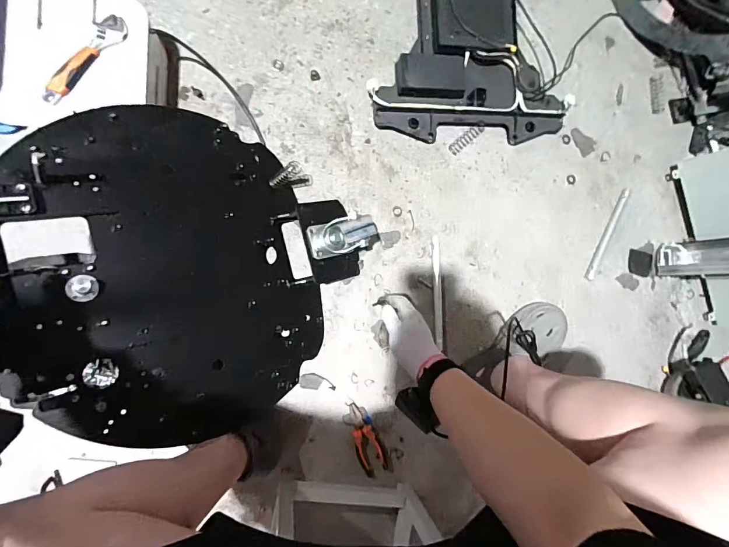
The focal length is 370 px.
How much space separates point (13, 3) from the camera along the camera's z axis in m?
0.613

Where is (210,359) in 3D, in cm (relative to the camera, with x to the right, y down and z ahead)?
(-26.3, 14.7, 63.9)

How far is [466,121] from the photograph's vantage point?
84.7 centimetres

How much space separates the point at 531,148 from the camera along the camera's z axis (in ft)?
2.918

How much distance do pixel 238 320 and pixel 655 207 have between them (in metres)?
1.020

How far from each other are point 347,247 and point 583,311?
1.983ft

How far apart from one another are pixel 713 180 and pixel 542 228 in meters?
0.386

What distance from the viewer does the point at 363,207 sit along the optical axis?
2.704ft

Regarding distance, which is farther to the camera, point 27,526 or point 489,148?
point 489,148

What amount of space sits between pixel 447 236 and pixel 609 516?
0.615 metres

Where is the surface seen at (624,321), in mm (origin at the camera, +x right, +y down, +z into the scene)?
(647, 120, 929)

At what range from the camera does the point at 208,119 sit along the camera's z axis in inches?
26.98

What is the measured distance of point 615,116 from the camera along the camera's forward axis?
36.61 inches

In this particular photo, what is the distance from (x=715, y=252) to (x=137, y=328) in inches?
47.58

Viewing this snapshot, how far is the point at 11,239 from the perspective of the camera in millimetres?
677

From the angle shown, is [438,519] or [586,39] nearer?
[438,519]

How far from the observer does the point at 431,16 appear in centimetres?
81.5

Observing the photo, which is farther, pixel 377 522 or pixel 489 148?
pixel 489 148

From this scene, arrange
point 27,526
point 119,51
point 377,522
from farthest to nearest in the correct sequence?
1. point 377,522
2. point 119,51
3. point 27,526

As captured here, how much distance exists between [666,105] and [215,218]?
43.59 inches

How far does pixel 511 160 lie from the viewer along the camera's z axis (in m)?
0.880

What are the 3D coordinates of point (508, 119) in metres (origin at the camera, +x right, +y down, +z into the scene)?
(0.328, -0.350, 0.852)

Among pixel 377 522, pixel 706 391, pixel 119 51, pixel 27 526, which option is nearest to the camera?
pixel 27 526
